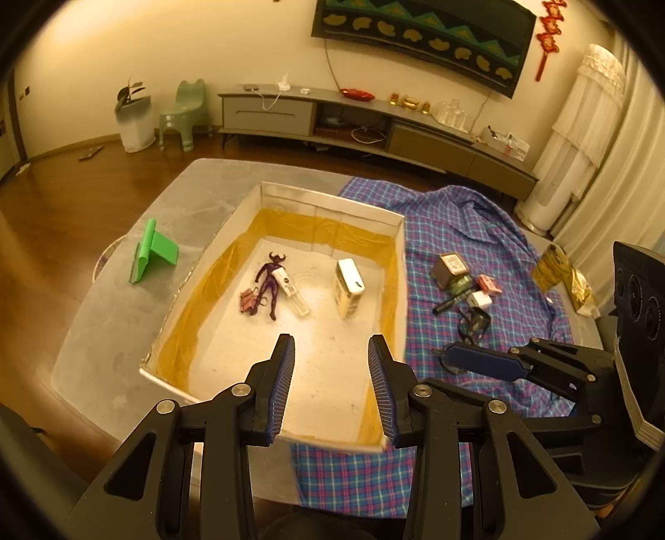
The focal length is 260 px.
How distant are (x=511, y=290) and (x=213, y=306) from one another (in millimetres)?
570

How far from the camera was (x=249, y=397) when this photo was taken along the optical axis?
0.072m

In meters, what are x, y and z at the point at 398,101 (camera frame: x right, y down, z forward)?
(0.489, -1.213, 1.441)

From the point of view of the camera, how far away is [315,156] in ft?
5.296

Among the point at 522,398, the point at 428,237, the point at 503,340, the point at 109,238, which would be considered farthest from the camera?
the point at 109,238

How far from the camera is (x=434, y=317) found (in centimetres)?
39.2

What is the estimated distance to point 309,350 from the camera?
12.96 inches

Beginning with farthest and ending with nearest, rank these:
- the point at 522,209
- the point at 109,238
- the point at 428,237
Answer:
the point at 522,209 > the point at 109,238 > the point at 428,237

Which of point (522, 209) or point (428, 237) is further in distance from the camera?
point (522, 209)

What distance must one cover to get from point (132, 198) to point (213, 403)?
1674 millimetres

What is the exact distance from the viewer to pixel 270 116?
52.60 inches

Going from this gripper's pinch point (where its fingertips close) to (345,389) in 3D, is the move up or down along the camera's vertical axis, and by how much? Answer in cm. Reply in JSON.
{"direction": "down", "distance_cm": 11.0}

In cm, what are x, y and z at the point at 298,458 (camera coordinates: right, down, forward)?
(-3.5, 21.2, 23.9)

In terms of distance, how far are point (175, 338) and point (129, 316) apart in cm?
17.2

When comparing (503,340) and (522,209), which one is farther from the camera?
(522,209)

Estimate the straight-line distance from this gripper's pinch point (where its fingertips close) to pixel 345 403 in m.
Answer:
0.204

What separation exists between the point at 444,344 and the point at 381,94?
5.688ft

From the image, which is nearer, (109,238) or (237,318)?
(237,318)

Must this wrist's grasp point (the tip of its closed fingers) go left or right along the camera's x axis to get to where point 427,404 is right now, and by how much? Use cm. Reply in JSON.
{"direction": "right", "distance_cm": 3.1}

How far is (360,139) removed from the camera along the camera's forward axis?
1.426m

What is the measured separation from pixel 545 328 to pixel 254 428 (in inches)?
23.61

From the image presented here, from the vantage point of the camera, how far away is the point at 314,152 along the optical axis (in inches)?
65.09

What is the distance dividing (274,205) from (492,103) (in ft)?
6.331

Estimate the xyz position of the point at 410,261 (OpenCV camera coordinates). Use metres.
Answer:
(0.154, -0.025, 0.463)

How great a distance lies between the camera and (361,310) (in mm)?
380

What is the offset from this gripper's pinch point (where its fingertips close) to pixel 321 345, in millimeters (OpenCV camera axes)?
(-9, 60, 206)

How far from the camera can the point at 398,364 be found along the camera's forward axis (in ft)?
0.304
